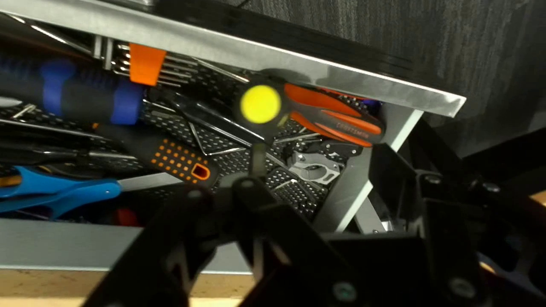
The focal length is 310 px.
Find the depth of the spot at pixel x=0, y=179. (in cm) 24.5 centimeters
